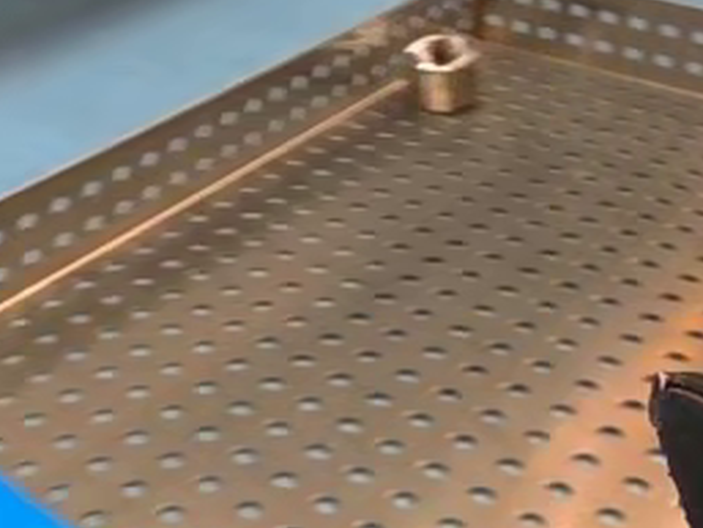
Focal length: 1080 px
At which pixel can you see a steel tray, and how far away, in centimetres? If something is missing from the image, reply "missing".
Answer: 419,463, 30.0 cm
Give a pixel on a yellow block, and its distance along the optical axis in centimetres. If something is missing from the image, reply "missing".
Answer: missing
